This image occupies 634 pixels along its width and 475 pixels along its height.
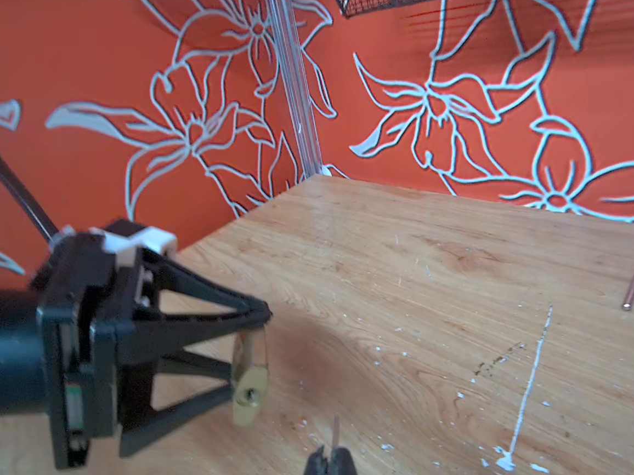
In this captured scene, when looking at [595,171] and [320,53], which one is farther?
[320,53]

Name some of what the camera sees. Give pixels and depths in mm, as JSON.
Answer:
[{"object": "brass padlock", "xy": [249, 379], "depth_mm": 194}, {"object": "key", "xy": [335, 430], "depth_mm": 298}]

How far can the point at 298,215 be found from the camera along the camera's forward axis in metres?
0.675

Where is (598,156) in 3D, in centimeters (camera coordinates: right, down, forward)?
(36.4, -9.7, 46.9)

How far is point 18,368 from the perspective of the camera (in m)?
0.161

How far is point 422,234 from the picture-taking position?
0.525 metres

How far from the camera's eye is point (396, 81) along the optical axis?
25.17 inches

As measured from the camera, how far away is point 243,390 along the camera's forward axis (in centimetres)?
19.6

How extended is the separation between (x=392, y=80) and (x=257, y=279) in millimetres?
393

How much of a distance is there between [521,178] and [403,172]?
214mm

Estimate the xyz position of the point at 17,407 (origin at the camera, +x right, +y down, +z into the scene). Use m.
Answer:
(-0.132, 0.071, 0.165)

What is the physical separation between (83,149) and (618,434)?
2.294 ft

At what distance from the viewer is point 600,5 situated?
1.357 feet

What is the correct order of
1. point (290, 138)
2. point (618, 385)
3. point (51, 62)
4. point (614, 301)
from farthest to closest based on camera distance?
1. point (290, 138)
2. point (51, 62)
3. point (614, 301)
4. point (618, 385)

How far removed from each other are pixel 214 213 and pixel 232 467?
1.698 ft

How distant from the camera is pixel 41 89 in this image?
531 millimetres

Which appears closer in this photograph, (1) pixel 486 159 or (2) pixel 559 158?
(2) pixel 559 158

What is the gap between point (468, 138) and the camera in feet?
1.923
